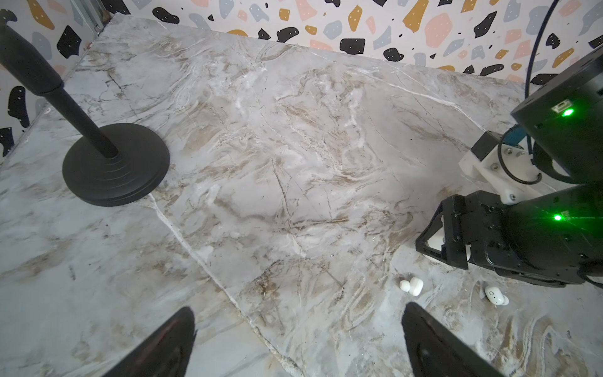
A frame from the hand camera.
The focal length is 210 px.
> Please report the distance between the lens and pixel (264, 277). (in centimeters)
24.8 cm.
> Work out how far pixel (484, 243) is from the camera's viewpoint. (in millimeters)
184 mm.
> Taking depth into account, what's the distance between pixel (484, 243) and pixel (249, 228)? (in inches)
9.5 in.
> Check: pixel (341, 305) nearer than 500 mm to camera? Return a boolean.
True
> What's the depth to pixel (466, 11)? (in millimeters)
425 mm.
